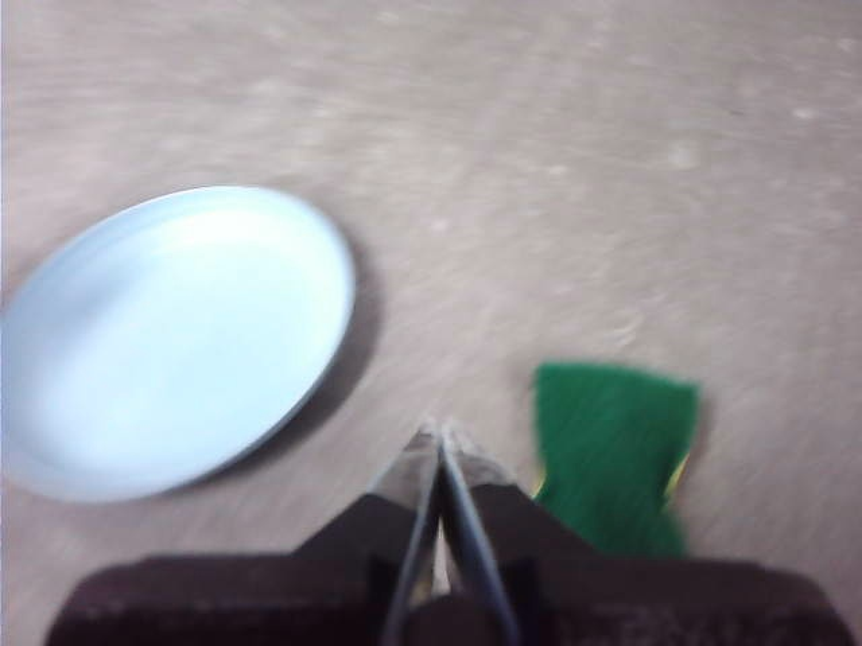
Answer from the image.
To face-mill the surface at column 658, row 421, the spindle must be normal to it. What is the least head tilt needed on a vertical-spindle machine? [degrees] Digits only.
28
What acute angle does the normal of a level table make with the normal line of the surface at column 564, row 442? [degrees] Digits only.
7
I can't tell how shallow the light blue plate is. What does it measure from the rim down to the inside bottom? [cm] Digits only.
1.9
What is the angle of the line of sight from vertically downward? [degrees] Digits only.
36
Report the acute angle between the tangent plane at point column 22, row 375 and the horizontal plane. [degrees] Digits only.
34
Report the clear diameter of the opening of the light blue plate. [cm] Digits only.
19.1
